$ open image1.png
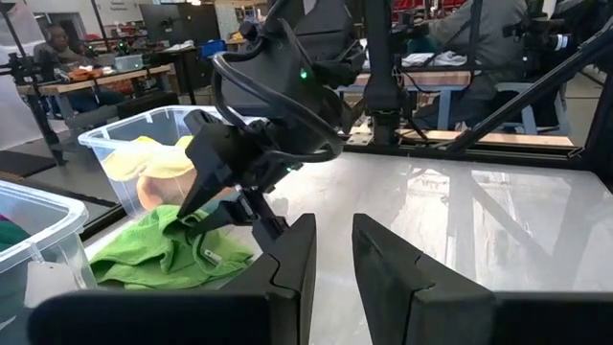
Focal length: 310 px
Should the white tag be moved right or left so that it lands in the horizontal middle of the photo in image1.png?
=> Right
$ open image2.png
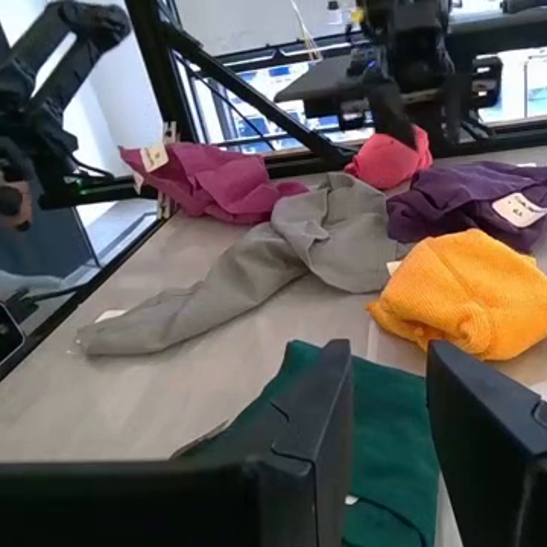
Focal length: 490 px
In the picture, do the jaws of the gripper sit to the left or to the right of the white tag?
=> Left
